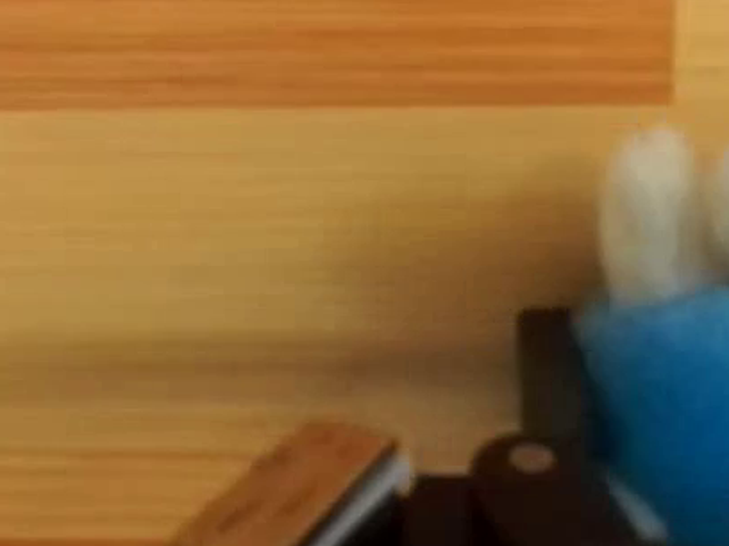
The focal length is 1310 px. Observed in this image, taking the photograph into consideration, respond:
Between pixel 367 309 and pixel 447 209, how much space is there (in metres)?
0.02

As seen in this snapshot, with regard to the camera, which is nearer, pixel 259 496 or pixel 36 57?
pixel 259 496

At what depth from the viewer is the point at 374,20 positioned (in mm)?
170

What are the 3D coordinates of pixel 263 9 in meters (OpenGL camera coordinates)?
(-0.013, 0.034, -0.172)

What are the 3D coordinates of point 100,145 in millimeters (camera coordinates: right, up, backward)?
(-35, 17, -180)

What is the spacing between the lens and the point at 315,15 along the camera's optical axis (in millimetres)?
171

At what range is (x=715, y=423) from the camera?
0.14 meters

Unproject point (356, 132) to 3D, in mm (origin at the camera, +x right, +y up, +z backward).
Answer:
(-1, 18, -173)

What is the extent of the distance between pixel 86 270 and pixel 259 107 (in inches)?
1.31

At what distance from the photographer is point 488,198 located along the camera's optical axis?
172 mm

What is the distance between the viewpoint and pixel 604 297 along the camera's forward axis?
0.16m

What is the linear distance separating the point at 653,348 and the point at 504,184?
36mm

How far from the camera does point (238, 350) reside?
0.601 feet

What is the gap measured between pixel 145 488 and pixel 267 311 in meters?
0.03

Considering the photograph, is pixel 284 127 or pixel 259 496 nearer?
pixel 259 496

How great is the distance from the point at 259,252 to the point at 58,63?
0.118ft

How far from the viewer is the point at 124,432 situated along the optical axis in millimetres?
189

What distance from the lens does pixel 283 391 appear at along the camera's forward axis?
0.602 feet

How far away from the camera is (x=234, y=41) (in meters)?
0.17

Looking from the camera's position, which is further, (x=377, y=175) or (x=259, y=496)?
(x=377, y=175)
